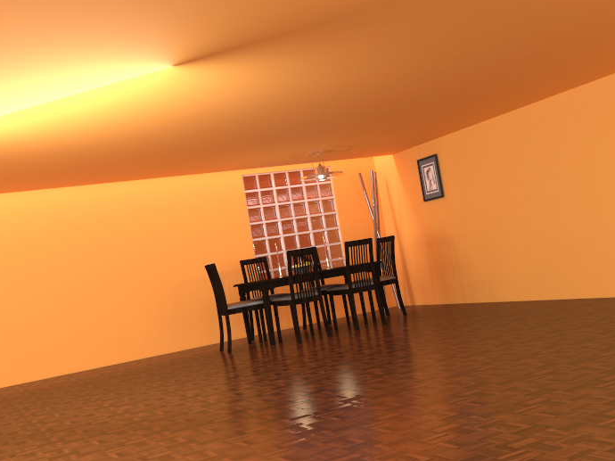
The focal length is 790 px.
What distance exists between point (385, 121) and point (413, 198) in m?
2.26

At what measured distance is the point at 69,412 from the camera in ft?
16.3

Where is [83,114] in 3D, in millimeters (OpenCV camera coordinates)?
(-1281, -664, 4566)

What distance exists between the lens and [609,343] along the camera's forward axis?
4.07 metres

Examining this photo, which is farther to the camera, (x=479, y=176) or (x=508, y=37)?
(x=479, y=176)

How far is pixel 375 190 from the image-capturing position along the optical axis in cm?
899

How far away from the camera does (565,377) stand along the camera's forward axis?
3392mm

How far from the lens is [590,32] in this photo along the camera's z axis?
14.7 feet

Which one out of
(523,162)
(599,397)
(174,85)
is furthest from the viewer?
(523,162)

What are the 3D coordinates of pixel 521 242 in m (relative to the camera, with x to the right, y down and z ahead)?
(1.95, 0.11, 7.13)

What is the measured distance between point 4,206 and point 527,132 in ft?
15.9

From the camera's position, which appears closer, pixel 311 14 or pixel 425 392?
pixel 311 14

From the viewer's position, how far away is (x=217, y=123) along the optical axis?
5.45m

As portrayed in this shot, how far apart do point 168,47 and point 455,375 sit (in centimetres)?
208

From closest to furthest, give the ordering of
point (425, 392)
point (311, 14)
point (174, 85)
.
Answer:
point (311, 14) < point (425, 392) < point (174, 85)

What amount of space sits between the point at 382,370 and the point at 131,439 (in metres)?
1.47

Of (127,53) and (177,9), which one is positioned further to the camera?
(127,53)

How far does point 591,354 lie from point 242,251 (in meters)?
5.08

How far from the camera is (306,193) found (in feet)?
29.1

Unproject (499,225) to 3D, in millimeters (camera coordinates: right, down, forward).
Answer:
(1809, -50, 7379)

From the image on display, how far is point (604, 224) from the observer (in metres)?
6.22

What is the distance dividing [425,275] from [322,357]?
328cm

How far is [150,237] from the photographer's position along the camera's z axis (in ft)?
26.4
